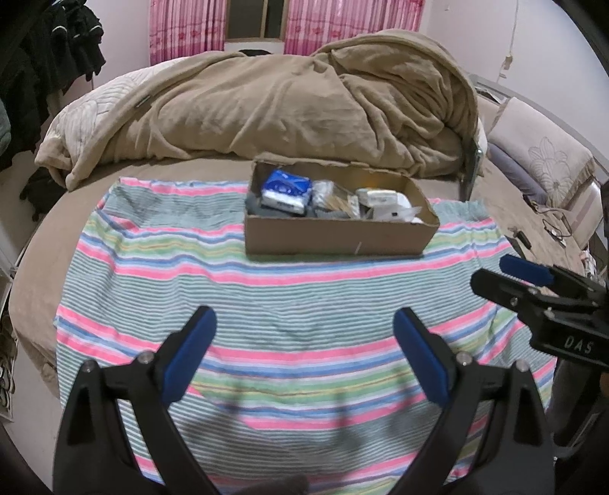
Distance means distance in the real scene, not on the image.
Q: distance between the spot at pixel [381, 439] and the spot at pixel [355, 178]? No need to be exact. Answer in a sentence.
The vector from the spot at pixel [381, 439] to the spot at pixel [355, 178] has a length of 36 centimeters.

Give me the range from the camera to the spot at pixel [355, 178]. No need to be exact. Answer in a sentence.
The camera sees the spot at pixel [355, 178] at a depth of 35 centimeters.

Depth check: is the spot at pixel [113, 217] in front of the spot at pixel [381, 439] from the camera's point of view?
nope

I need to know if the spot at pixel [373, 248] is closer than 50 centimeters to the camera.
yep

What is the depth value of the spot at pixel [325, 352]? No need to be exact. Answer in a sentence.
The range from the camera to the spot at pixel [325, 352] is 23 centimeters.

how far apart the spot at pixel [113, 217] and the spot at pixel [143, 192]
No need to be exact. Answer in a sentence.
Measured point to point, the spot at pixel [113, 217] and the spot at pixel [143, 192] are 7 centimeters apart.

